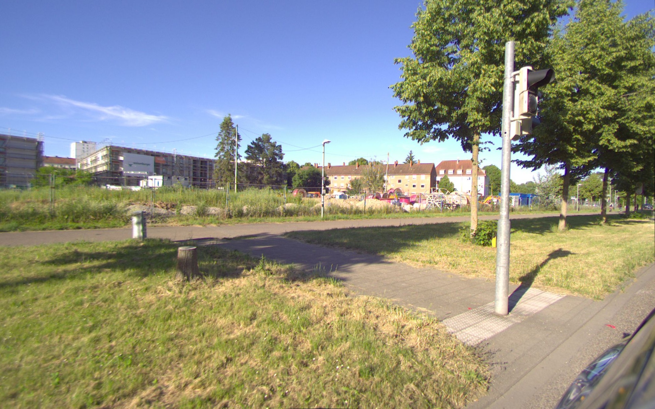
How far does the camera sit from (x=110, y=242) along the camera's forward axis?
8677 millimetres

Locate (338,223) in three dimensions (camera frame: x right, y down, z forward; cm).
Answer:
(81, 114, 1771)

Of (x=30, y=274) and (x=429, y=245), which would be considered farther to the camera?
(x=429, y=245)

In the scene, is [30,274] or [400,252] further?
[400,252]

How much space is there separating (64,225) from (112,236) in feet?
9.46

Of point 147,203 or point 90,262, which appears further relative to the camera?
point 147,203

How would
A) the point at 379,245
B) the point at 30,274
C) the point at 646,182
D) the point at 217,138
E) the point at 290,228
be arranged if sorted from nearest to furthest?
the point at 30,274
the point at 379,245
the point at 290,228
the point at 646,182
the point at 217,138

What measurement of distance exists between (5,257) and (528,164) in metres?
23.4

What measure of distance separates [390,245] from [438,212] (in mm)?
21289

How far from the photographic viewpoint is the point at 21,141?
74.5 m

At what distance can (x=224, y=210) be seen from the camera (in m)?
17.4

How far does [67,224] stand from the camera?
12.3 m

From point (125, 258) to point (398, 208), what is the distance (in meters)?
22.6

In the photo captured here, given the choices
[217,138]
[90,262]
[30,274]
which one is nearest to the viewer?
[30,274]

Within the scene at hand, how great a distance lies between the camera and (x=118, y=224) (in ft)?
42.9

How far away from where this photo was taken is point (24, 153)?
247 feet

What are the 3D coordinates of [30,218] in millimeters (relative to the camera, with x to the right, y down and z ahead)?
(-10767, 646, 12454)

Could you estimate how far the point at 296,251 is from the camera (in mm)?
8528

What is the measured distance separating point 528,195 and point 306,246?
158 ft

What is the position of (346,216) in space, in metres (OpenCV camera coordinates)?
(1.42, 0.98, 20.98)

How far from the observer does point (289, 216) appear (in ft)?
62.2

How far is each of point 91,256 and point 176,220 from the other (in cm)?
853

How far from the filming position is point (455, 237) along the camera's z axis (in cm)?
1316
